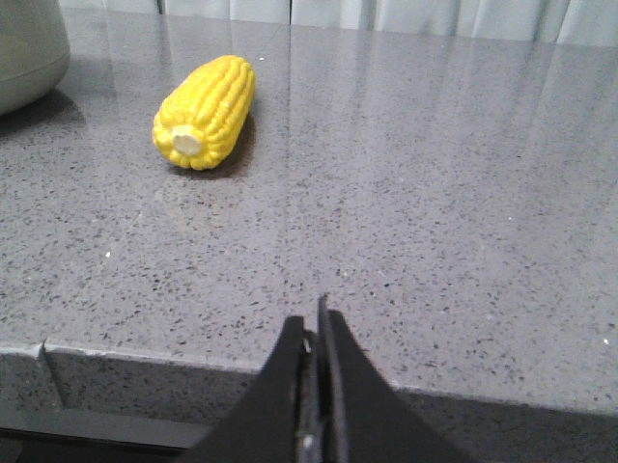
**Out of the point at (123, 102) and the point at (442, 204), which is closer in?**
the point at (442, 204)

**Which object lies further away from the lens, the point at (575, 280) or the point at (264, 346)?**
the point at (575, 280)

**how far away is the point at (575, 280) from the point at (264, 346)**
15.6 cm

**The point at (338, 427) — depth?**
7.2 cm

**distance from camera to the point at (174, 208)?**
26.9 cm

